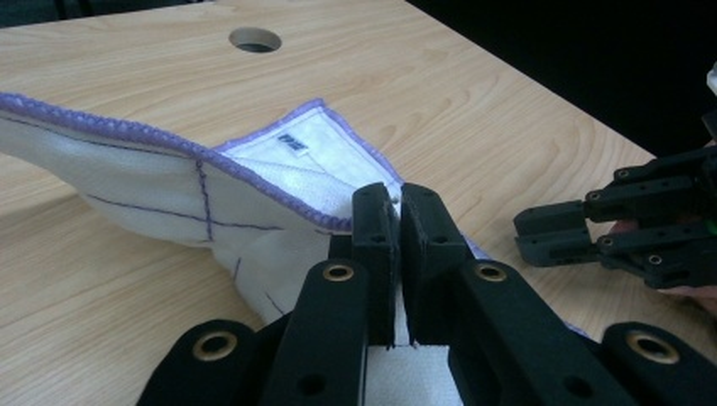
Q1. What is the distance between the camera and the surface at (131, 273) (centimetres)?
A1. 18.8 centimetres

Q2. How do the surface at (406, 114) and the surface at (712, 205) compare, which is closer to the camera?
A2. The surface at (712, 205)

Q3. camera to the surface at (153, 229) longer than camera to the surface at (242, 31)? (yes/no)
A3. No

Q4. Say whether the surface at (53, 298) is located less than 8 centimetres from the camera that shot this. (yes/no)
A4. No

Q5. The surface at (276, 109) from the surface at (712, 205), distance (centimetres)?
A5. 28.1 centimetres

